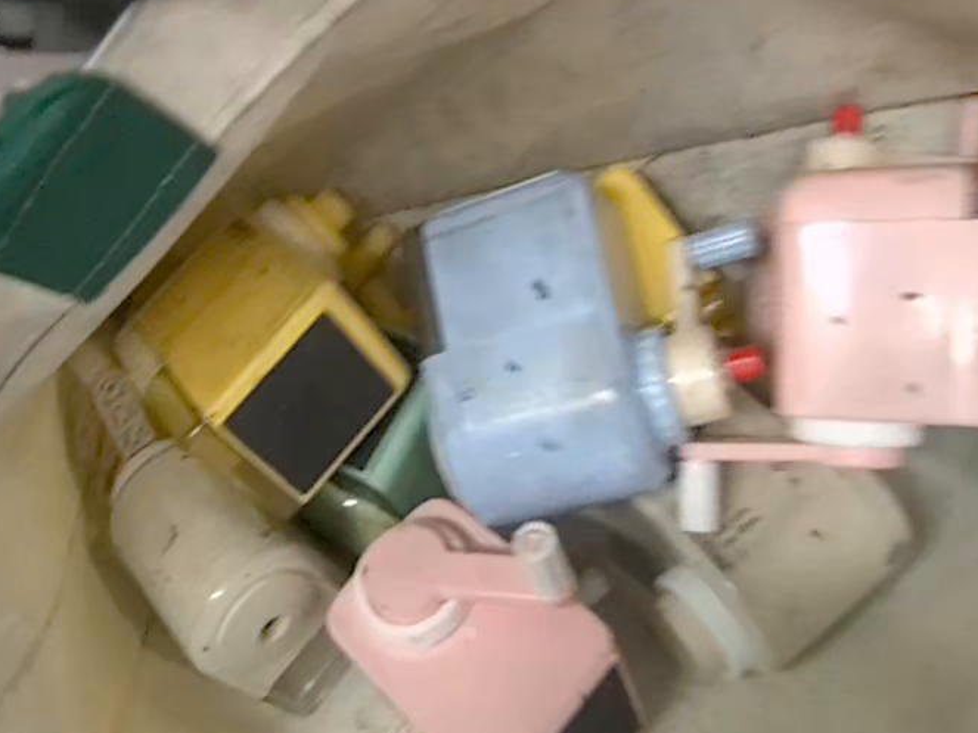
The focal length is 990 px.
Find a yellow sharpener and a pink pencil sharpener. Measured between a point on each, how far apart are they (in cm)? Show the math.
Yellow sharpener: pixel (254, 332), depth ≈ 27.8 cm
Pink pencil sharpener: pixel (460, 620), depth ≈ 27.7 cm
Difference in the image plane ≈ 9.5 cm
Depth difference = 27.8 − 27.7 = 0.1 cm
Straight-line distance = √(difference in the image plane² + depth difference²) = √(9.5² + 0.1²) = 9.5 cm
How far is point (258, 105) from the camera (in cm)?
18.4
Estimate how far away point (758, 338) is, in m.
0.287
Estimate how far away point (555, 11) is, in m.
0.284
